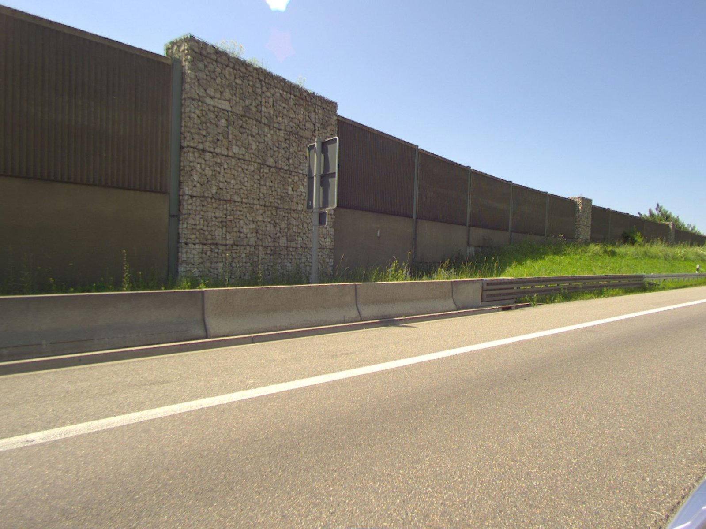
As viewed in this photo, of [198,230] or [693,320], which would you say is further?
[693,320]

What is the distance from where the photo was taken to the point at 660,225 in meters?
46.0

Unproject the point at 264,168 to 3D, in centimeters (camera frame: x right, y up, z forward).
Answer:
(-224, 236, 1126)

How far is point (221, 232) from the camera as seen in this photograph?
406 inches

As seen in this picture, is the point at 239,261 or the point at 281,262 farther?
the point at 281,262

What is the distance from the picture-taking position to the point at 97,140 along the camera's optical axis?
857 cm

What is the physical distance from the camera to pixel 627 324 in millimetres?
10006

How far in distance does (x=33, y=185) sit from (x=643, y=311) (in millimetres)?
15217

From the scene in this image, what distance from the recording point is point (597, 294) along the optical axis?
57.8 feet

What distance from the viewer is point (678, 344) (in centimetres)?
766

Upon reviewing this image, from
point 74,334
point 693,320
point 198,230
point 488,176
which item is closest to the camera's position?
point 74,334

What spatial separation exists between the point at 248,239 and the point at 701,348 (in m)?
9.54

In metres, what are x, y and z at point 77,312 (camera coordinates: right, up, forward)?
(-4.10, -0.69, 6.70)

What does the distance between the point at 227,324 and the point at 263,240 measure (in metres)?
3.68

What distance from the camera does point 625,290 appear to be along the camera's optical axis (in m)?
19.4

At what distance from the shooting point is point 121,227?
8.92 metres

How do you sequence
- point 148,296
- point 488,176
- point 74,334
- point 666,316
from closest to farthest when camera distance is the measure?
point 74,334 < point 148,296 < point 666,316 < point 488,176

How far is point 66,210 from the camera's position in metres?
8.30

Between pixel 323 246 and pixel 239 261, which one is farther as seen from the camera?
pixel 323 246

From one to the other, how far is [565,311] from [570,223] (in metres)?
20.9

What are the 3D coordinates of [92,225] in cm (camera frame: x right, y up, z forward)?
(-499, 72, 860)

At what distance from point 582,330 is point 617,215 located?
33.8 metres

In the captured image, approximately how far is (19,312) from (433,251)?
585 inches
